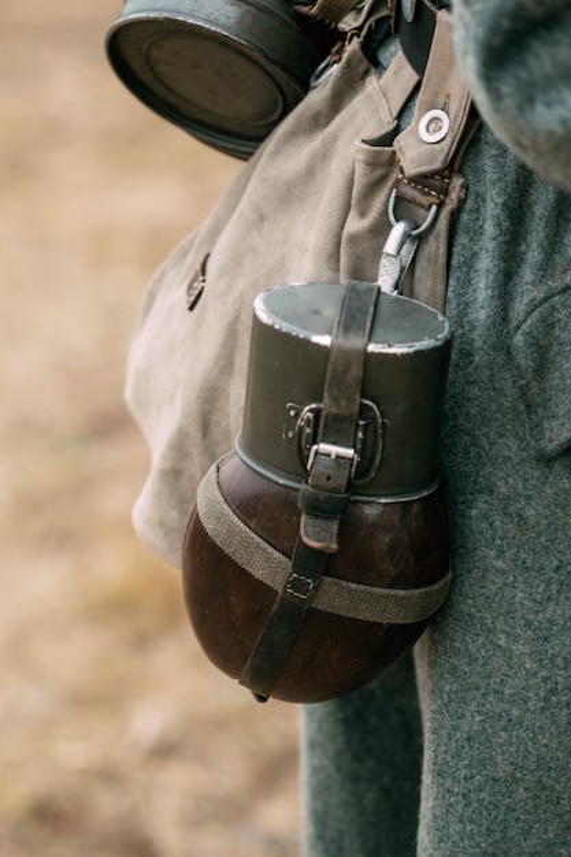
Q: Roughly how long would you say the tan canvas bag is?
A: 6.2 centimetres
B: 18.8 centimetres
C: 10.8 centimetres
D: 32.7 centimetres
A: D
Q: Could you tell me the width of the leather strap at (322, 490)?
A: 1.8 centimetres
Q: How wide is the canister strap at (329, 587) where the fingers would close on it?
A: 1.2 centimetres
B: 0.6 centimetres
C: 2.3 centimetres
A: C
